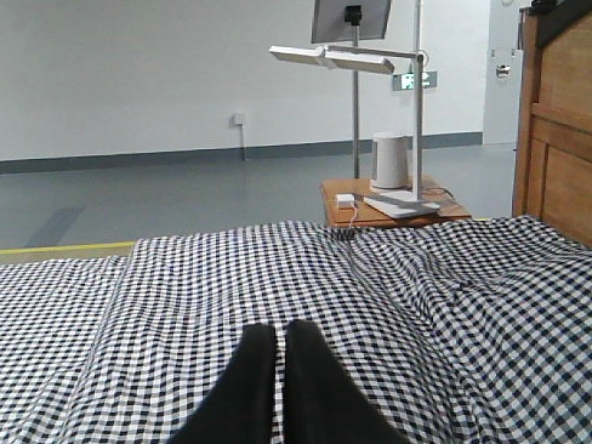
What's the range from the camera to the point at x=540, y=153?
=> Approx. 1.48 metres.
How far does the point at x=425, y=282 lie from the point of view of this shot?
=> Approx. 1.14 metres.
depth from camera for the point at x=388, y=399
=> Approx. 0.76 metres.
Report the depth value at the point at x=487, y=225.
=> Approx. 1.49 metres.
